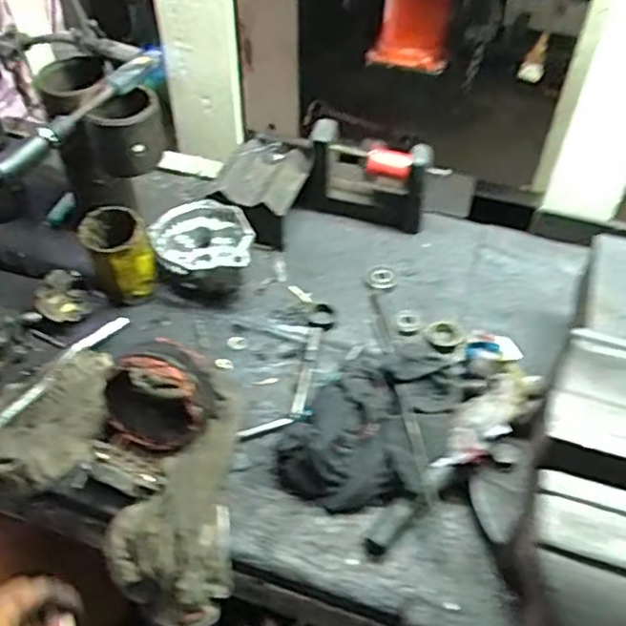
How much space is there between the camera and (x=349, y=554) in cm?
66.9

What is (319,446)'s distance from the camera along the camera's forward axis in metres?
0.674

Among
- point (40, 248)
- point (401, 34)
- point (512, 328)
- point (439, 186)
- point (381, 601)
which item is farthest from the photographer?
point (439, 186)

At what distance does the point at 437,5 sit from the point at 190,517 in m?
0.838

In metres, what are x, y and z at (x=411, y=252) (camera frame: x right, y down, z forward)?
(0.144, -0.088, 0.957)

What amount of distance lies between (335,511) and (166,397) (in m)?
0.235

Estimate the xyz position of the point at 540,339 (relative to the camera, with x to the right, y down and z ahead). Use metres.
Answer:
(0.298, 0.034, 0.859)

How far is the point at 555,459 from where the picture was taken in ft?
1.457

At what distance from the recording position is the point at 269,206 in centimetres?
89.2

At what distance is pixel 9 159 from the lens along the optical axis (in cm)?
69.2

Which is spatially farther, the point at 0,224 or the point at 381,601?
the point at 0,224

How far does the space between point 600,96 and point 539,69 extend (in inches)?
13.79

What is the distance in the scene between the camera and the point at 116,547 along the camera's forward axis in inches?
27.19

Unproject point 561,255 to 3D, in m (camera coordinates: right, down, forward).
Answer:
(0.367, -0.085, 0.971)

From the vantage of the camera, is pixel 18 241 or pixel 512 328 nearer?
pixel 512 328

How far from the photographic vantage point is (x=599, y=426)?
45.3cm

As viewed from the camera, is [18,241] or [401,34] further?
[401,34]

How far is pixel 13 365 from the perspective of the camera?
824 mm

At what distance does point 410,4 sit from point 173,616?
0.914 metres

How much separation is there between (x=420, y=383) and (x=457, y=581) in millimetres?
202

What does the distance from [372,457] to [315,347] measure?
0.198 m

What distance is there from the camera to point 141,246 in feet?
2.766

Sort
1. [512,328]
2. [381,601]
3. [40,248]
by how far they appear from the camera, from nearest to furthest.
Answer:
[381,601], [512,328], [40,248]
